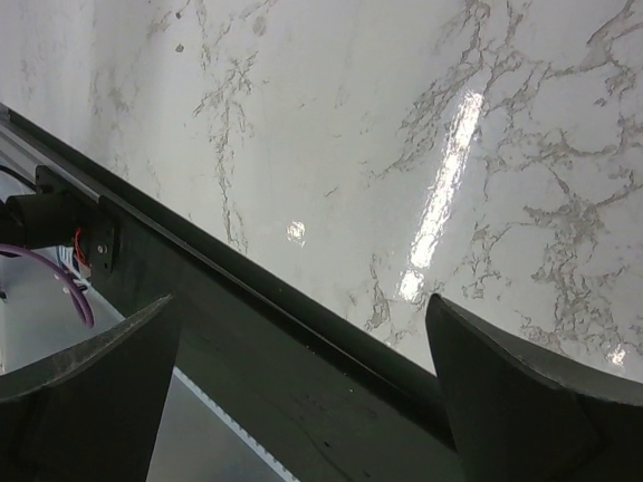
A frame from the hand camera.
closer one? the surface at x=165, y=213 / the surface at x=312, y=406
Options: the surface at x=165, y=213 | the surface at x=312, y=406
the surface at x=312, y=406
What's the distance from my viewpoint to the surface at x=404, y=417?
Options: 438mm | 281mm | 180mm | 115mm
281mm
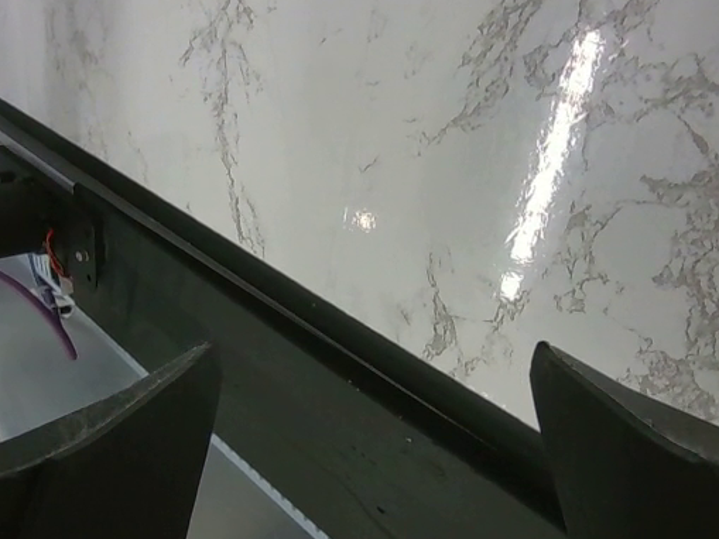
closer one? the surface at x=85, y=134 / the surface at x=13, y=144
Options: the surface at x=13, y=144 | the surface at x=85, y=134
the surface at x=85, y=134
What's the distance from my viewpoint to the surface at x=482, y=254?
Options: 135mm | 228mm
228mm
